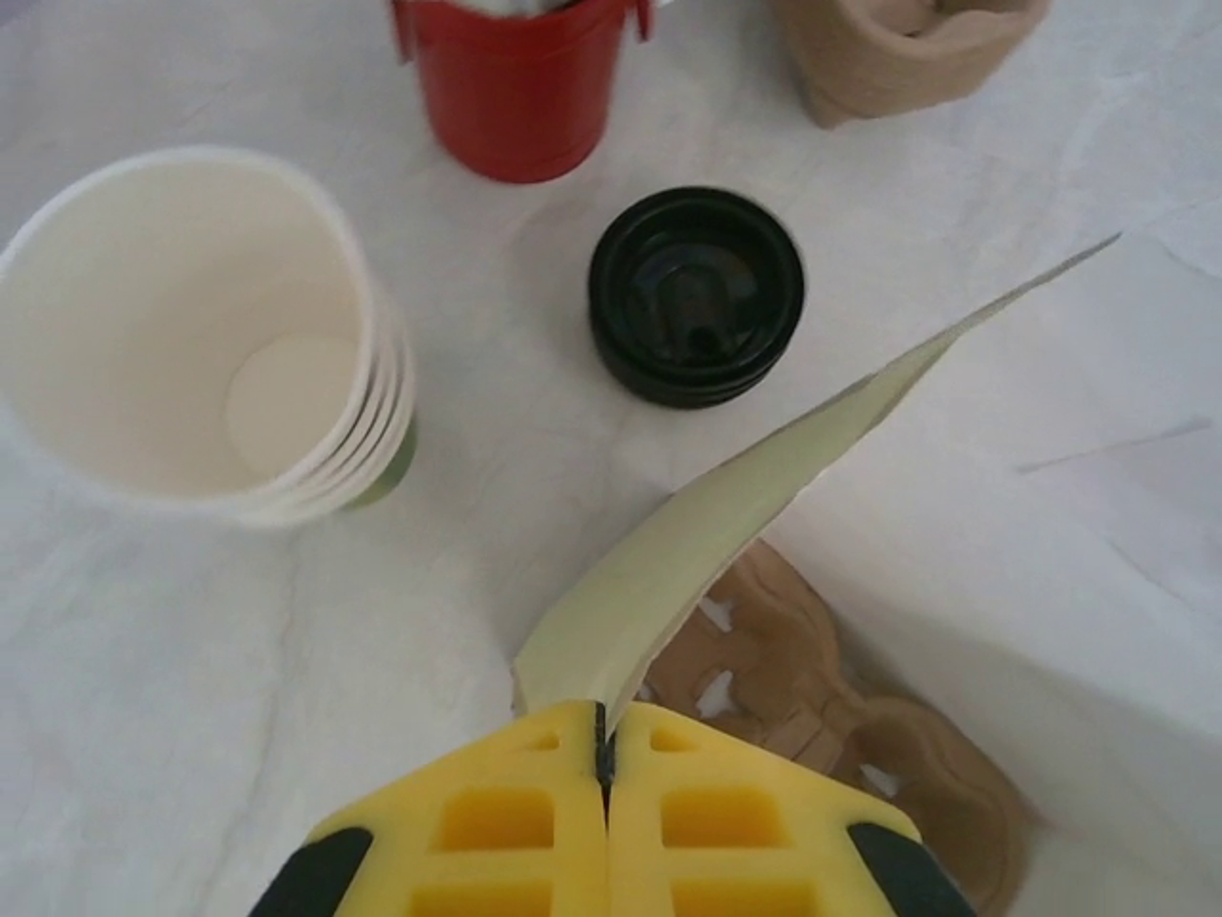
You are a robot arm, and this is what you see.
I'm about to grab the black lid. How wide is it? Measure in centimetres.
Answer: For the black lid, the width is 8.7 cm.
How far away from the viewer does the black lid sit? Measure in centimetres.
Answer: Measured from the camera, the black lid is 32.6 cm away.
